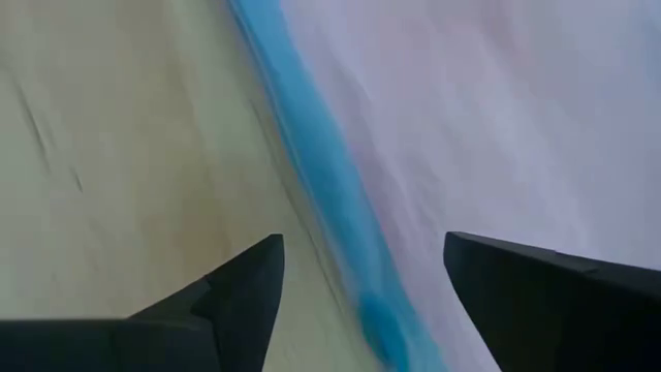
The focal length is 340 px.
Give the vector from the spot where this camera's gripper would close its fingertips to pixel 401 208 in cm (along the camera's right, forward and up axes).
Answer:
(1.7, 2.2, 1.0)

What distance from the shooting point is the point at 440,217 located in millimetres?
137

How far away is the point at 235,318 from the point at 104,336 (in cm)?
3.5

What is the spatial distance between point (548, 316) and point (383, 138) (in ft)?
0.273

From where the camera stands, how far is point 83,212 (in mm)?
121

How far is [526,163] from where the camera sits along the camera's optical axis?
153 millimetres

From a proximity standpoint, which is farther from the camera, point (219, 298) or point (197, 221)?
point (197, 221)

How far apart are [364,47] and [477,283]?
0.094 metres

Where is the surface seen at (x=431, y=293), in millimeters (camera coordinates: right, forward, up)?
(40, 134, -43)

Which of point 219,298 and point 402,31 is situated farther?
point 402,31

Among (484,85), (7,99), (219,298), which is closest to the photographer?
(219,298)

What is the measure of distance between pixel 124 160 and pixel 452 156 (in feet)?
0.426

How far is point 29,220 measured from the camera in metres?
0.116

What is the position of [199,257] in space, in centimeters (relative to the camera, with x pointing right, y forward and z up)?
(-5.3, 13.3, -2.8)

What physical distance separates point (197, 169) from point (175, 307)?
81 mm

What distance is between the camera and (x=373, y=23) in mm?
131

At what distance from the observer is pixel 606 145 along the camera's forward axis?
167 millimetres

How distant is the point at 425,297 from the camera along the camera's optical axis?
133 millimetres

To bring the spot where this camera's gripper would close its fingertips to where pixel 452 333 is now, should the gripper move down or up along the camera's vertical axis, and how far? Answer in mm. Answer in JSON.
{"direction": "down", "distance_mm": 41}

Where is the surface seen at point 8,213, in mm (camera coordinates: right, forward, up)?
(-111, 114, -9)

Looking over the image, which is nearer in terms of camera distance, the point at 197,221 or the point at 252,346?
the point at 252,346

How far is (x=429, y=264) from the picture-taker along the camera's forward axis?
0.439 ft

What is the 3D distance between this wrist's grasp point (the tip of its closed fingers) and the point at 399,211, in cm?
2.8

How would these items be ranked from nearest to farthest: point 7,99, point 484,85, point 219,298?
point 219,298 → point 7,99 → point 484,85

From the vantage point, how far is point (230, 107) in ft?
0.452

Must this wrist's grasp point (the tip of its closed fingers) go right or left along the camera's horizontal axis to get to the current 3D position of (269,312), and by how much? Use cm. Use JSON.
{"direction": "left", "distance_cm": 2.8}

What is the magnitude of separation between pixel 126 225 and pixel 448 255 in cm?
11.5
